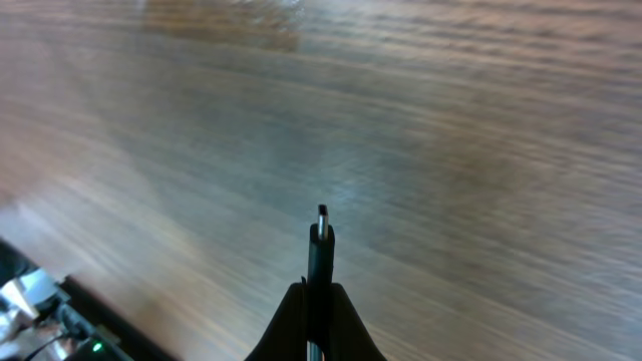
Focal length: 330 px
### Is the surface at column 409, row 27 in excess of 20 cm from the lens? Reply YES or NO.
NO

### What's the distance to the surface at column 590, row 313 from the camera position? No need to be exact.
Approx. 10 cm

### Tell me the distance from the viewpoint to the surface at column 438, row 189. No need to be exact.
Approx. 11 cm

### How far do you reckon the surface at column 438, row 189 is from the surface at column 30, row 111? No need to be exact.
Approx. 33 cm

### Would the surface at column 138, row 315 be farther from the viewpoint than the surface at column 569, row 24? Reply YES or NO.
YES

### nearer the camera? the surface at column 30, row 111 or the surface at column 612, row 18
The surface at column 612, row 18

### In the actual world, the surface at column 409, row 27 is how far from the surface at column 590, row 313? No need to be exact.
Approx. 10 cm

